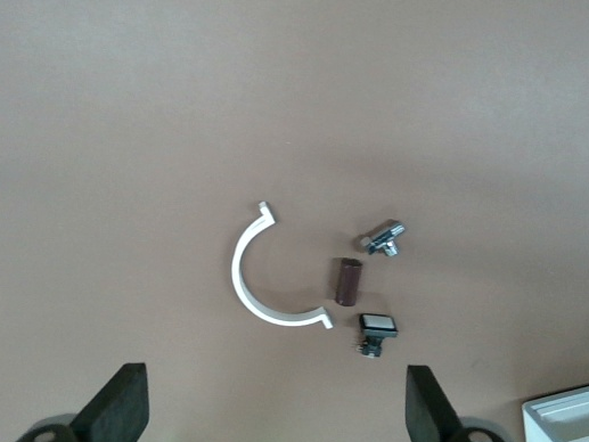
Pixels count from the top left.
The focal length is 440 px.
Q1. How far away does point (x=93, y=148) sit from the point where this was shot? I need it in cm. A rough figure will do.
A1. 56

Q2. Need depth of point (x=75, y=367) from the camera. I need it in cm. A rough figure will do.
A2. 64

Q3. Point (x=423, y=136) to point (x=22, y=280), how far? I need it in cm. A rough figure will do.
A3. 57

